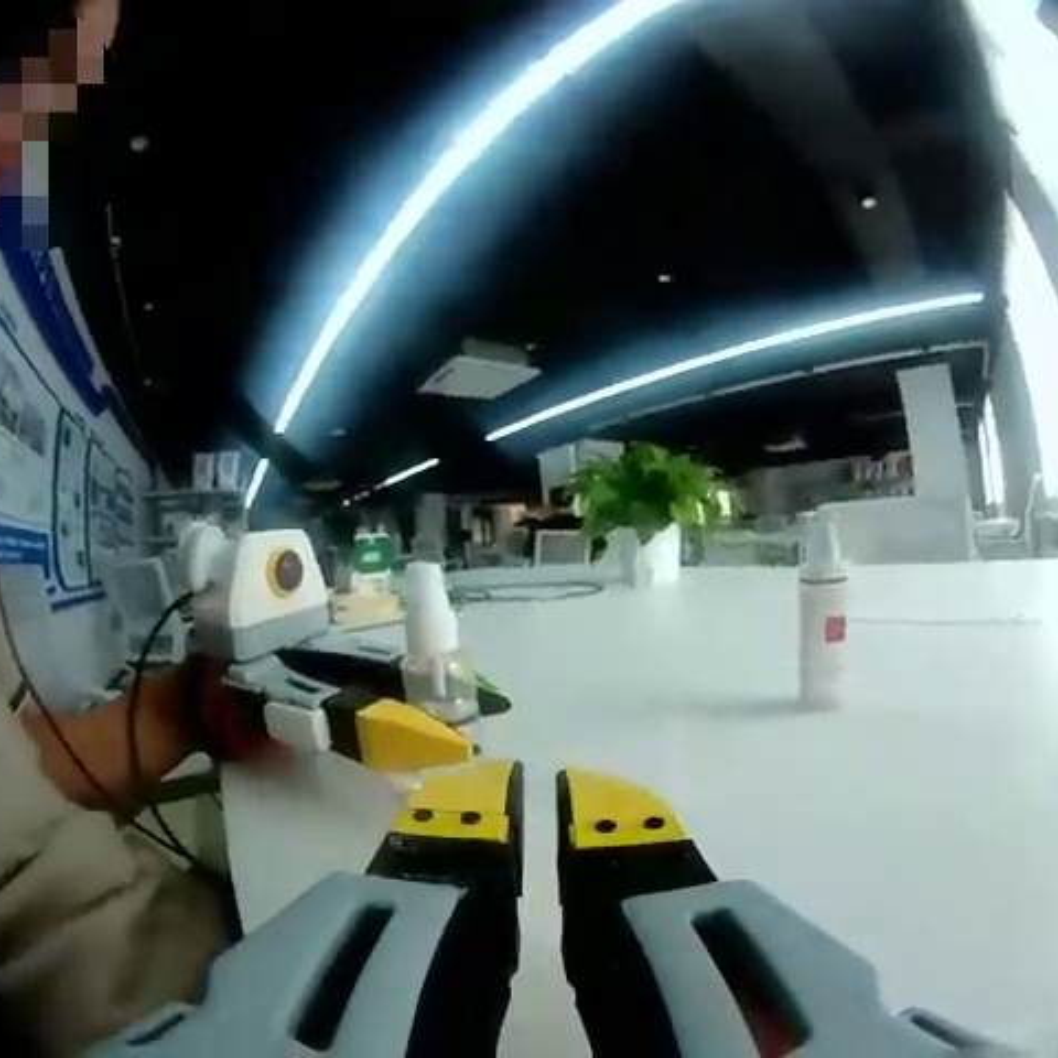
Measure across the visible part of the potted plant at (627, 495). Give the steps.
True span: about 24.0 cm
Opposite edges: (584, 467), (679, 530)
Apparent span = sqrt((679 - 584)^2 + (530 - 467)^2) = 114 px
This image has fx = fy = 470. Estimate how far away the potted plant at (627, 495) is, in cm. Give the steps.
Depth = focal length * true span / apparent span = 470 * 24.0 / 114 = 98.9 cm
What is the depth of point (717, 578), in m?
1.001
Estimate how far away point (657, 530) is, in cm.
94.2
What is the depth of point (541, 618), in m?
0.712
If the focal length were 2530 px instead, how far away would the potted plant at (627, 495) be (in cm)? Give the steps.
Depth = focal length * true span / apparent span = 2530 * 24.0 / 114 = 532.6 cm
